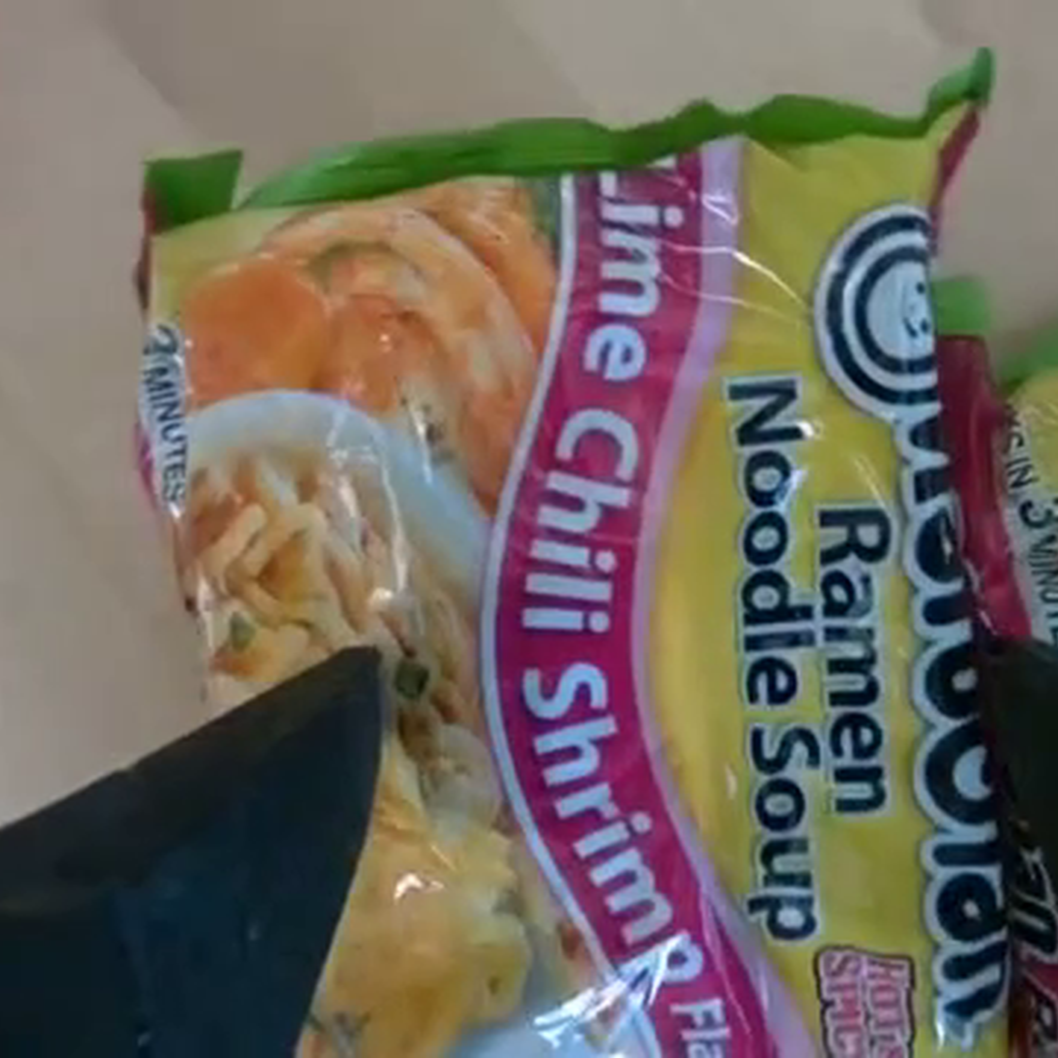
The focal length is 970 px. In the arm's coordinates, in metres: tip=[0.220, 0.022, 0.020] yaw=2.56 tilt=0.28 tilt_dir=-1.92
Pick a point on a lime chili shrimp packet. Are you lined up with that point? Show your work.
Lime chili shrimp packet: pixel (553, 559)
Spot straight below the gripper: (702, 690)
Error right in the image ≈ -0.016 m
Error up in the image ≈ 0.016 m
Image right, in the arm's axes = (cos(yaw), sin(yaw)) = (cos(2.56), sin(2.56)) = (-0.836, 0.549)
Image up, in the arm's axes = (-sin(yaw), cos(yaw)) = (-0.549, -0.836)
Move = error right × image right + error up × image up = -0.016 × (-0.836, 0.549) + 0.016 × (-0.549, -0.836) = (0.005, -0.022) m
Target = tip + move = (0.220, 0.022) + (0.005, -0.022) = (0.225, 0.000) m
Distance to move = √(0.005² + (-0.022)²) = 0.023 m
Lined up (within 0.02 m)? 0.023 ≥ 0.02, so no
